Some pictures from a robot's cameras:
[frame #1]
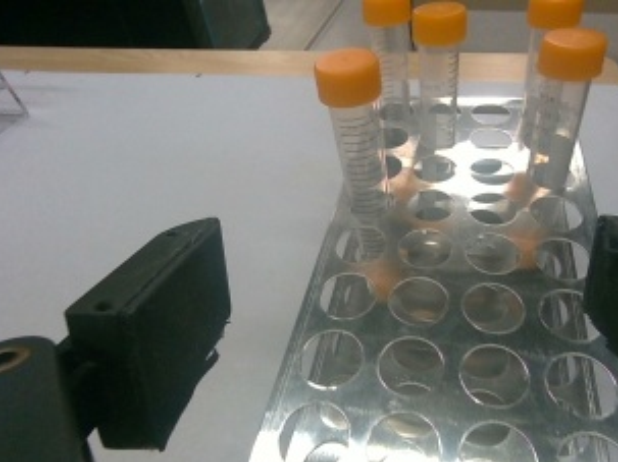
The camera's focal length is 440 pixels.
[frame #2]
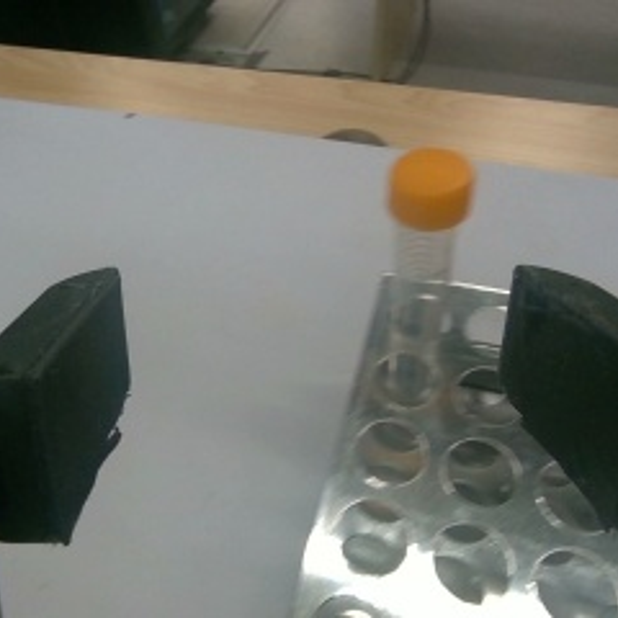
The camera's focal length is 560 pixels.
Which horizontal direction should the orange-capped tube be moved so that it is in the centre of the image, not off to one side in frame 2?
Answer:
Left.
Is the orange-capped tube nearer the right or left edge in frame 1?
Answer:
Right.
